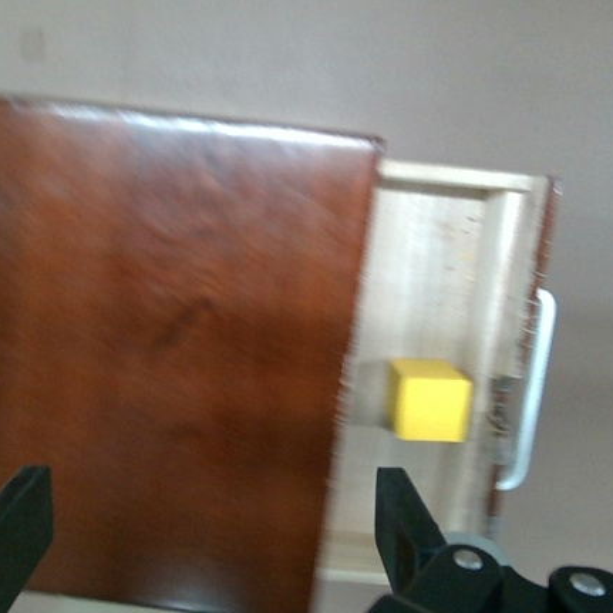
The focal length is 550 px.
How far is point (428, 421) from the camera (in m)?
0.408
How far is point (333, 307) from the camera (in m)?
0.356
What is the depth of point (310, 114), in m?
0.542
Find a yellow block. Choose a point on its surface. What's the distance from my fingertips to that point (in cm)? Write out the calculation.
Where the fingertips would meet: at (215, 486), depth ≈ 16.4 cm
Yellow block: at (431, 393), depth ≈ 40.4 cm
Forward = object depth - fingertip depth = 40.4 - 16.4 = 24.0 cm
Right of the fingertips ≈ 14.3 cm
Down from the fingertips ≈ 2.3 cm
Straight-line distance = sqrt(forward^2 + right^2 + down^2) = sqrt(24.0^2 + 14.3^2 + 2.3^2) = 28.0 cm
